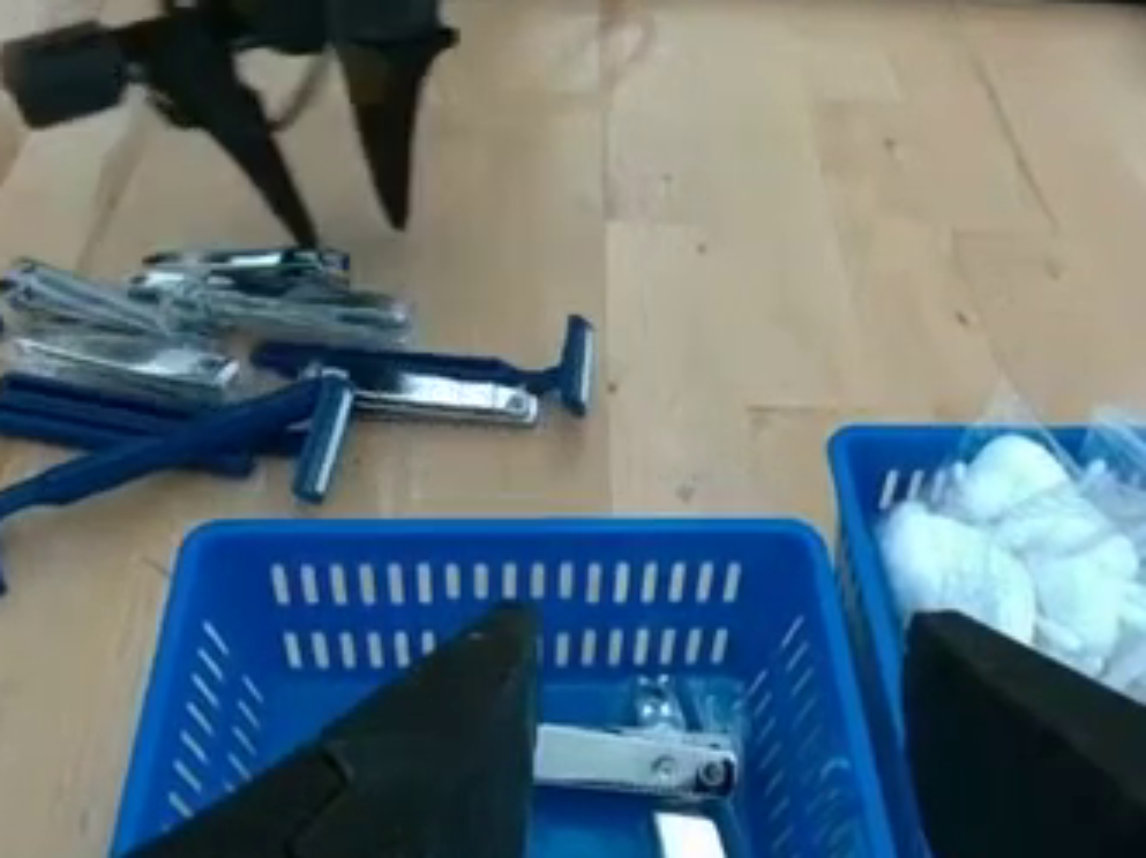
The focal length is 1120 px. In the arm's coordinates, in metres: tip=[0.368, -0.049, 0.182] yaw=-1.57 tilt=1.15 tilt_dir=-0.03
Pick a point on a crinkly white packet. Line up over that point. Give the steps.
Crinkly white packet: pixel (1120, 576)
Where the gripper would land: below the image
Error right in the image: about 0.109 m
Error up in the image: about 0.093 m
Image right, in the arm's axes = (cos(yaw), sin(yaw)) = (cos(-1.57), sin(-1.57)) = (0.001, -1.000)
Image up, in the arm's axes = (-sin(yaw), cos(yaw)) = (1.000, 0.001)
Move = error right * image right + error up * image up = 0.109 * (0.001, -1.000) + 0.093 * (1.000, 0.001) = (0.093, -0.109) m
Goal = tip + move = (0.368, -0.049) + (0.093, -0.109) = (0.461, -0.158) m
Distance to move = sqrt(0.093^2 + (-0.109)^2) = 0.143 m
Lined up already (within 0.02 m)? 0.143 >= 0.02, so no
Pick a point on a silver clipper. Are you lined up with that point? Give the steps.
Silver clipper: pixel (652, 769)
Where the gripper would land: below the image
Error right in the image: about 0.010 m
Error up in the image: about 0.075 m
Image right, in the arm's axes = (cos(yaw), sin(yaw)) = (cos(-1.57), sin(-1.57)) = (0.001, -1.000)
Image up, in the arm's axes = (-sin(yaw), cos(yaw)) = (1.000, 0.001)
Move = error right * image right + error up * image up = 0.010 * (0.001, -1.000) + 0.075 * (1.000, 0.001) = (0.075, -0.010) m
Goal = tip + move = (0.368, -0.049) + (0.075, -0.010) = (0.443, -0.059) m
Distance to move = sqrt(0.075^2 + (-0.010)^2) = 0.076 m
Lined up (within 0.02 m)? 0.076 >= 0.02, so no
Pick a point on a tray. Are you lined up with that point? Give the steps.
Tray: pixel (496, 576)
Where the gripper would land: below the image
Error right in the image: about -0.030 m
Error up in the image: about 0.109 m
Image right, in the arm's axes = (cos(yaw), sin(yaw)) = (cos(-1.57), sin(-1.57)) = (0.001, -1.000)
Image up, in the arm's axes = (-sin(yaw), cos(yaw)) = (1.000, 0.001)
Move = error right * image right + error up * image up = -0.030 * (0.001, -1.000) + 0.109 * (1.000, 0.001) = (0.109, 0.030) m
Goal = tip + move = (0.368, -0.049) + (0.109, 0.030) = (0.477, -0.019) m
Distance to move = sqrt(0.109^2 + 0.030^2) = 0.113 m
Lined up (within 0.02 m)? 0.113 >= 0.02, so no
